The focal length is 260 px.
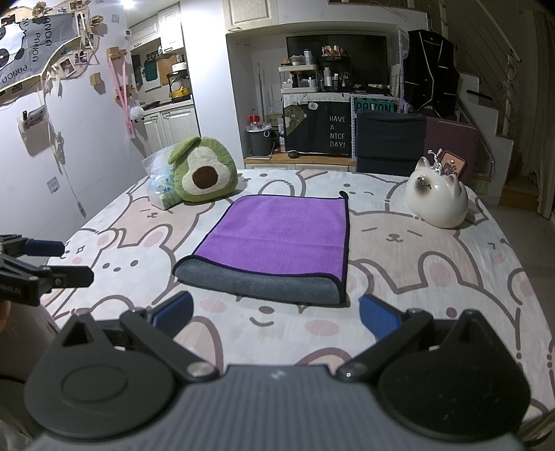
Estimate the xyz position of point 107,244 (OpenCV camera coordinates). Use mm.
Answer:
(-444, 24, 571)

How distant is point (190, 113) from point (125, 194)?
1.807 m

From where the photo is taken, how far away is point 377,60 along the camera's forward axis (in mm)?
1858

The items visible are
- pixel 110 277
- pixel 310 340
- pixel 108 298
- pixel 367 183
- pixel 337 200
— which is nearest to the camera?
pixel 310 340

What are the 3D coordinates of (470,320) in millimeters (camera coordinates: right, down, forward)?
(68, 30, 68)

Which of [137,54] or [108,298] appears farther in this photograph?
[137,54]

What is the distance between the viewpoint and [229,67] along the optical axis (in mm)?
1890

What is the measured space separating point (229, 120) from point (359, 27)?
1.483m

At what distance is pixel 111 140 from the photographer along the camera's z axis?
102.5 centimetres

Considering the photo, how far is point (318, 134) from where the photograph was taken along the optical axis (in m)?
2.166

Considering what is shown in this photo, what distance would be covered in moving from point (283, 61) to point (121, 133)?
1812mm

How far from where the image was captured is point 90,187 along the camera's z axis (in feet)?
3.134

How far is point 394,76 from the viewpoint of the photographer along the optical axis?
174.9cm

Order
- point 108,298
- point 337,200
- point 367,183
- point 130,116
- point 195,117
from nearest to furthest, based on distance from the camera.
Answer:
1. point 108,298
2. point 337,200
3. point 367,183
4. point 130,116
5. point 195,117

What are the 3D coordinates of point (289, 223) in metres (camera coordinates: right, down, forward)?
(0.027, -0.025, 0.555)

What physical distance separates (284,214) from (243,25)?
6.557 feet

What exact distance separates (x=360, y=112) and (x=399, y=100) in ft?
3.073

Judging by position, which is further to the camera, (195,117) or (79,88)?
(195,117)

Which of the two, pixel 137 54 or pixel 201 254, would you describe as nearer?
pixel 201 254

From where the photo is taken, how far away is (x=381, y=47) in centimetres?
176.5

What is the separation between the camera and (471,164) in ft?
5.204

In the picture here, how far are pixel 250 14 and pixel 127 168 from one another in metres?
1.604

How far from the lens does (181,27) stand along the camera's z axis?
170.3 cm
